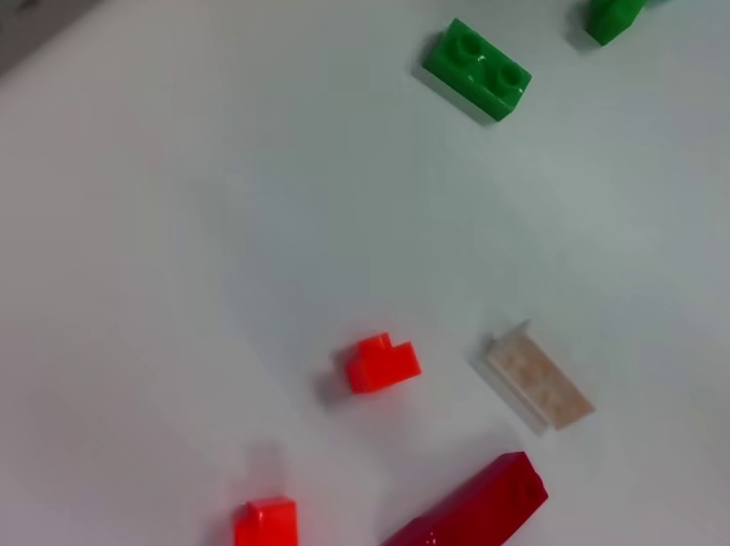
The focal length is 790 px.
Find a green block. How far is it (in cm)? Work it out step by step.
Pixel: (464, 58)
Edge pixels: (438, 41), (518, 100)
Size in pixels = sqrt((518 - 438)**2 + (100 - 41)**2) = 99 px
Physical size ~ 3.1 cm
Depth = focal length * physical size / size in pixels = 790 * 3.1 / 99 = 24.7 cm
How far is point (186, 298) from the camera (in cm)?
20.7
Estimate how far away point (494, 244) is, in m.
0.244
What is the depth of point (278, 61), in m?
0.230
